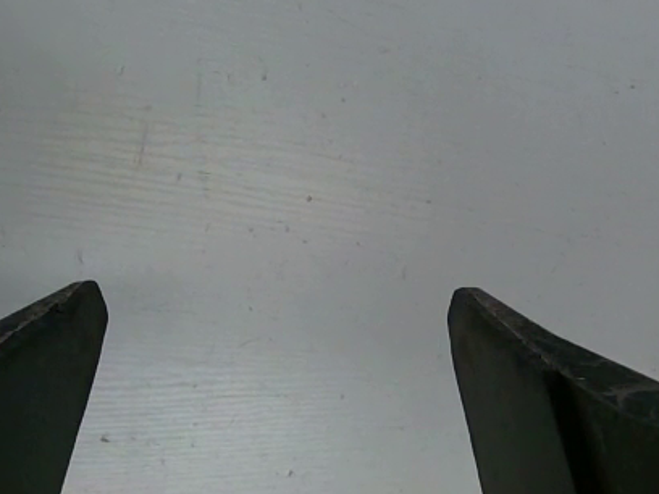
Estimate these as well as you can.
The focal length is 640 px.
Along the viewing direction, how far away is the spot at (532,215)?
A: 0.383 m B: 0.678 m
A
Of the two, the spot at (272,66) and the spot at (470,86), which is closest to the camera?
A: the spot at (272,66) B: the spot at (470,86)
A
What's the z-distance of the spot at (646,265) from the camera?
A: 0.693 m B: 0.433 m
B
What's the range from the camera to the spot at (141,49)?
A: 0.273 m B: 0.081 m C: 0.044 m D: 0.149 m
A
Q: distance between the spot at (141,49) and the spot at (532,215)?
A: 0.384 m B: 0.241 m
B
